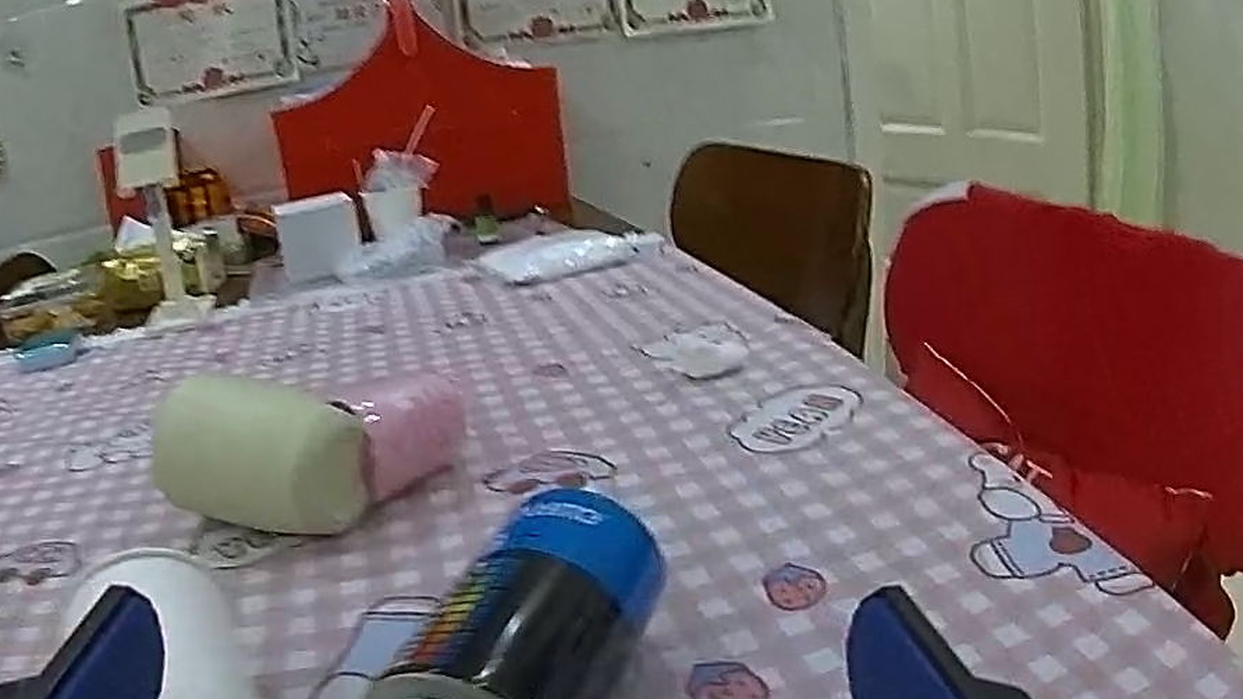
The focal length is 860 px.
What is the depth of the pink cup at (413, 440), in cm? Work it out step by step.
Real size ≈ 5.5 cm
Opposite edges: (390, 378), (427, 475)
Size in pixels = √((427 − 390)² + (475 − 378)²) = 104 px
Depth = focal length × real size / size in pixels = 860 × 5.5 / 104 = 45.5 cm
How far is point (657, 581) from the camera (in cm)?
30.0
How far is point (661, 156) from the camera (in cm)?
146.0
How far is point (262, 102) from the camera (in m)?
1.331
